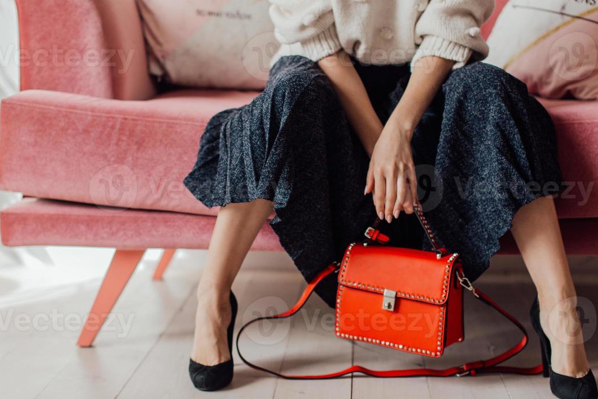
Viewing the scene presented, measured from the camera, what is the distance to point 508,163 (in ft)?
3.41

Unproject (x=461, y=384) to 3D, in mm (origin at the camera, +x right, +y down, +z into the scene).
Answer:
(267, 303, 1110)

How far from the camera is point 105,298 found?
1.28 meters

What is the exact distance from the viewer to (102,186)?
48.6 inches

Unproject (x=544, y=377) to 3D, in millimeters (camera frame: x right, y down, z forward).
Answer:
(410, 298, 1128)

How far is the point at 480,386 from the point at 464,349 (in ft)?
0.58

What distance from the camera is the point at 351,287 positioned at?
1.10 meters

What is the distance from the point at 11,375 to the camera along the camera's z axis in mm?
1170

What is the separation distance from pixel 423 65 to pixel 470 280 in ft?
1.24

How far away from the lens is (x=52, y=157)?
124 centimetres

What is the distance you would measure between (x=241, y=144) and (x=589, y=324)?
0.82 metres

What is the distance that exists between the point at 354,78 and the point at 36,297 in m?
0.96

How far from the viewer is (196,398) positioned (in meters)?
1.06

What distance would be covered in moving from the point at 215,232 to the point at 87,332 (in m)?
0.37

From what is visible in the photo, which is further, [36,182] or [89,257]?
[89,257]

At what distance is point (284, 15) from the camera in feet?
4.10

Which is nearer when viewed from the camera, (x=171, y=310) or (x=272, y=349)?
(x=272, y=349)

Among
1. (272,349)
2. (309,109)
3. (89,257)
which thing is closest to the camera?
(309,109)

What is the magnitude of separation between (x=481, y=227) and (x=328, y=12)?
47 cm

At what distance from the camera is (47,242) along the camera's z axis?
1.27 m

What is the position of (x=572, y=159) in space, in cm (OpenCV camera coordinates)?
(47, -7, 115)

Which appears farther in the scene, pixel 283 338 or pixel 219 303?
pixel 283 338

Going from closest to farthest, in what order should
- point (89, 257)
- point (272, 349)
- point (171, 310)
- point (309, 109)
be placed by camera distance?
point (309, 109) → point (272, 349) → point (171, 310) → point (89, 257)
